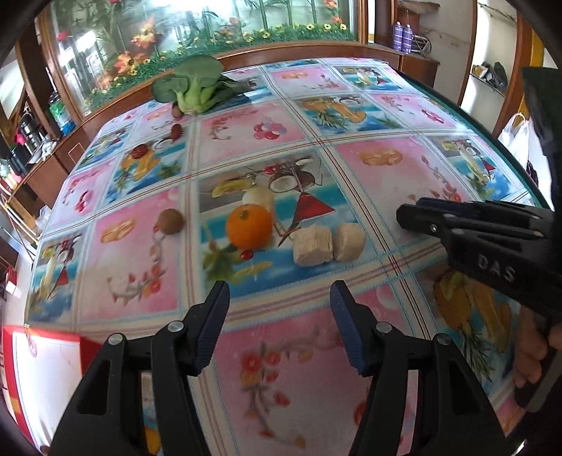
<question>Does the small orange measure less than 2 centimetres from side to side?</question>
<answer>nope</answer>
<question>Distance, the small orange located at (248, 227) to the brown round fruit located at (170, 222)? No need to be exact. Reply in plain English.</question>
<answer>Approximately 7 centimetres.</answer>
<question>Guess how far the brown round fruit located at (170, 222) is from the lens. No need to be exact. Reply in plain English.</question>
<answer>I'd estimate 16 centimetres.</answer>
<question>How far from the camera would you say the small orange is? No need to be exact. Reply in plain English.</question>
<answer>It's 14 centimetres away.</answer>
